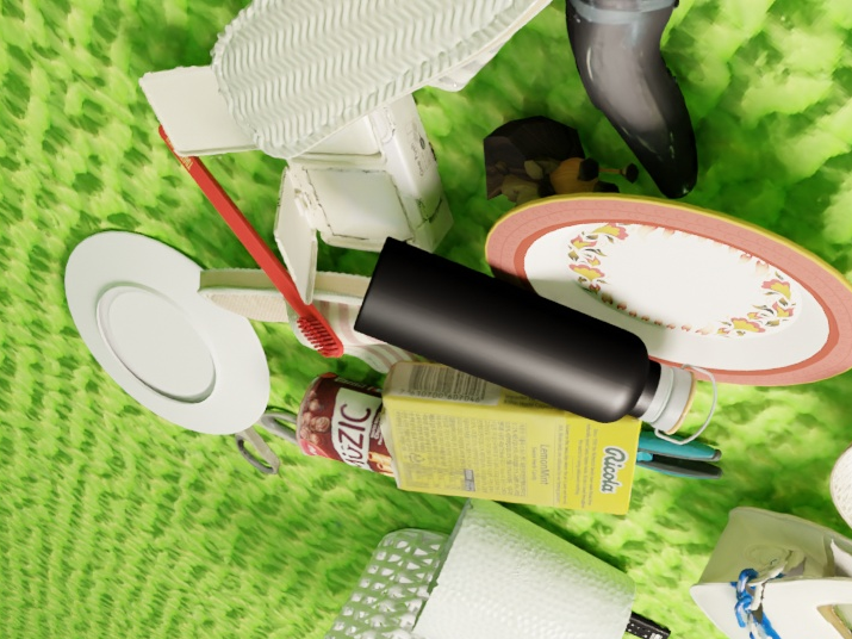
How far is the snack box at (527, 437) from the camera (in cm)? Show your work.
Endpoints: (383, 422), (637, 451)
True size ≈ 18.3 cm
Apparent size = √((637 - 383)² + (451 - 422)²) = 256 px
Focal length ≈ 1090 px
Depth = focal length · true size / apparent size = 1090 · 18.3 / 256 = 77.9 cm
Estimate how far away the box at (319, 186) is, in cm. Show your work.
Endpoints: (140, 80), (449, 228)
True size ≈ 21.6 cm
Apparent size = √((449 - 140)² + (228 - 80)²) = 343 px
Depth = focal length · true size / apparent size = 1090 · 21.6 / 343 = 68.6 cm
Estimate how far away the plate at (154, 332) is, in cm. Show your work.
Endpoints: (80, 241), (248, 428)
True size ≈ 21.7 cm
Apparent size = √((248 - 80)² + (428 - 241)²) = 251 px
Depth = focal length · true size / apparent size = 1090 · 21.7 / 251 = 94.2 cm
